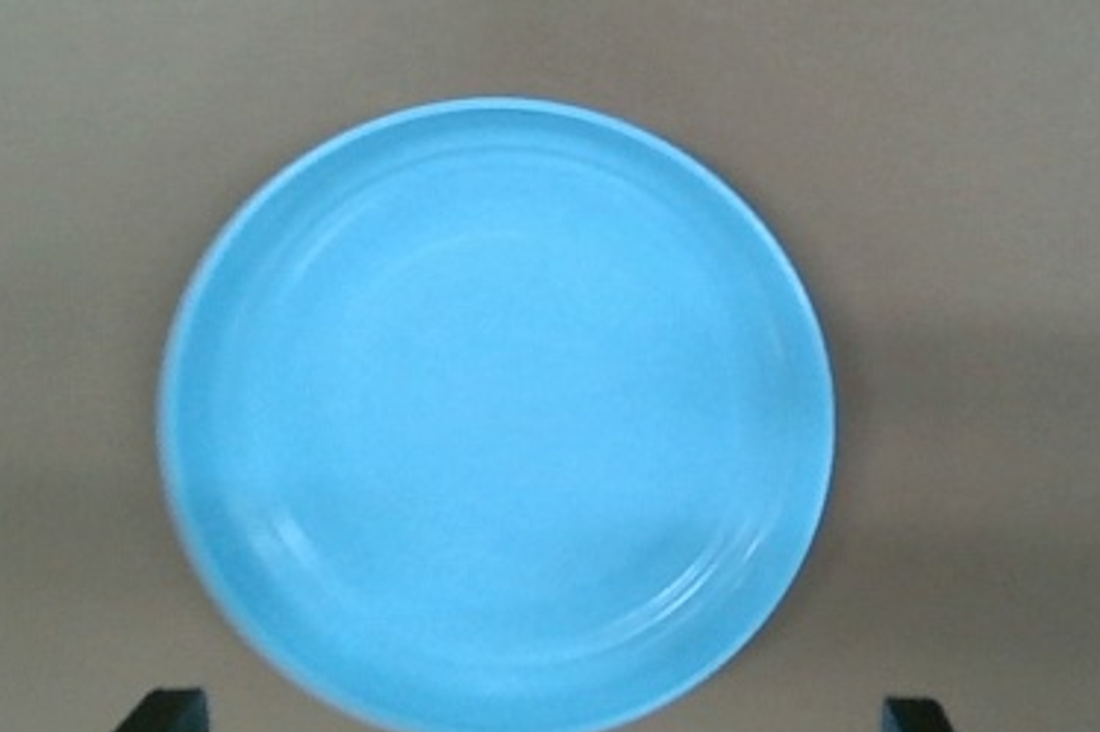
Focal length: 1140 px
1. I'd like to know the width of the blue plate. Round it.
20 centimeters.
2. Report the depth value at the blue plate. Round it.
36 centimeters.
